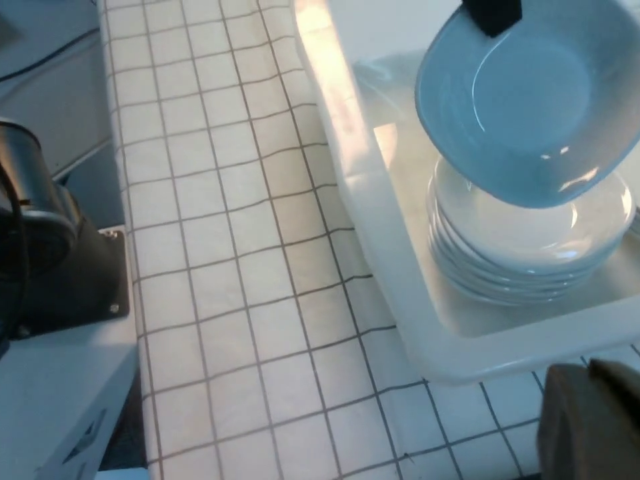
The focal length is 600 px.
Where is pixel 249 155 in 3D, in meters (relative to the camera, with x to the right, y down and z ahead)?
(-0.065, -0.078, 0.565)

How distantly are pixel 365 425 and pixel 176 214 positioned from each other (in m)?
0.25

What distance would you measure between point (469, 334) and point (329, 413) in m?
0.12

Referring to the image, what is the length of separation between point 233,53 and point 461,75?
356 mm

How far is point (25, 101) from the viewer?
799 millimetres

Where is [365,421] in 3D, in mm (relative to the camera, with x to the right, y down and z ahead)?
(33, 130, 432)

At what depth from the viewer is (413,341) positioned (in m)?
0.32

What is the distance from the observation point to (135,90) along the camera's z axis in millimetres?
618

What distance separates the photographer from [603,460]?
3.13 inches

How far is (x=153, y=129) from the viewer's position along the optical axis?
590 mm

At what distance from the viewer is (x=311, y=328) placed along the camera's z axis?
0.47 m

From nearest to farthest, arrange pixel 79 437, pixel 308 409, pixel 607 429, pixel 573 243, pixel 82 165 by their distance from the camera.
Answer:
pixel 607 429
pixel 573 243
pixel 308 409
pixel 79 437
pixel 82 165

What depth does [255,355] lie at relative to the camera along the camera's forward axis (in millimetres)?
466

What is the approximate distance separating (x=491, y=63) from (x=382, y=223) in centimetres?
10.9

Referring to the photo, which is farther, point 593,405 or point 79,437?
point 79,437

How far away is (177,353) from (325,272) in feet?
0.43

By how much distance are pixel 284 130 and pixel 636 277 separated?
333mm

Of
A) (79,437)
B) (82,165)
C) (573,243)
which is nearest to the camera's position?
(573,243)

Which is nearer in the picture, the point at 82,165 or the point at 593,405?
the point at 593,405

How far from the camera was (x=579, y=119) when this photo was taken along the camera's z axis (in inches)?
13.10

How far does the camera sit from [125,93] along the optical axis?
24.28 inches

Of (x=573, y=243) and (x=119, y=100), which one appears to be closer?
(x=573, y=243)

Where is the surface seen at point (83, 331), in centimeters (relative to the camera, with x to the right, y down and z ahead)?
(-19.1, 7.4, 50.7)
